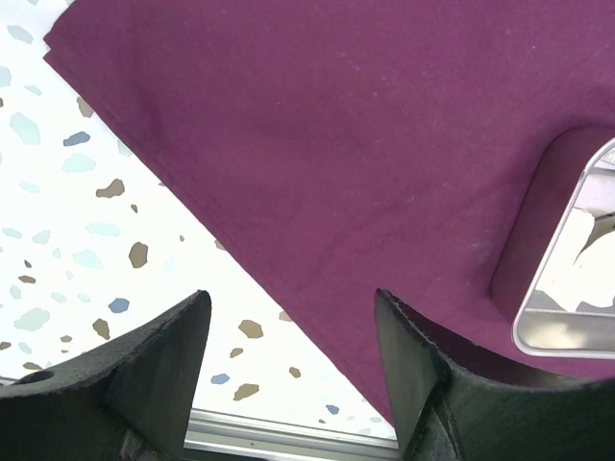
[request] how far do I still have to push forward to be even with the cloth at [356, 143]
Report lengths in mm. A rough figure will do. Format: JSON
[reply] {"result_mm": 115}
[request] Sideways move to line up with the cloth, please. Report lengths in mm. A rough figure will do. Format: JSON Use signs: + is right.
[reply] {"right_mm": 35}
